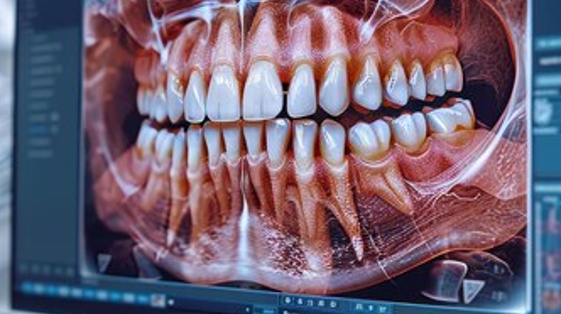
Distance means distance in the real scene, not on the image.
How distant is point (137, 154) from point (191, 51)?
0.32 ft

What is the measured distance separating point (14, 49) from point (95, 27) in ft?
0.34

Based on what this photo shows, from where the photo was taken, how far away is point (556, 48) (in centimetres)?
61

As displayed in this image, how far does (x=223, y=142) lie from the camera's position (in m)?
0.76

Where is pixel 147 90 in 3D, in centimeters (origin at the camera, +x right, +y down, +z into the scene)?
(-11, -6, 82)

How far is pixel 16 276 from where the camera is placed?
0.89m

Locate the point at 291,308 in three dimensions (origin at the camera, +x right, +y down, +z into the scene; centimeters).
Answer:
(1, 11, 72)

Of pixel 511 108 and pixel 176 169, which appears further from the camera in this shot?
pixel 176 169

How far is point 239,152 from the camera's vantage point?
753mm

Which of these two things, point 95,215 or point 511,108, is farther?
point 95,215

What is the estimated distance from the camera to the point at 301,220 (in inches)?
28.3

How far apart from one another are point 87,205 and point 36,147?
0.28 feet

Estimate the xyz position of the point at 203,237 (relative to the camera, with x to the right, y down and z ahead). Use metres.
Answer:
(-0.06, 0.06, 0.77)

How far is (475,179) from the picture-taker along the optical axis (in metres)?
0.64

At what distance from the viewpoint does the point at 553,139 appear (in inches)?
23.8

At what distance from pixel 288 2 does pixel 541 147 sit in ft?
0.73

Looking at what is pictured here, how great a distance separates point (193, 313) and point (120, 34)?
0.79ft

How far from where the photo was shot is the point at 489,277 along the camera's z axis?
24.8 inches

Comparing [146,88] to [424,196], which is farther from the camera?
[146,88]

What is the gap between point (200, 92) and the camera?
781mm

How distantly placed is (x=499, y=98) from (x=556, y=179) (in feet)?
0.21
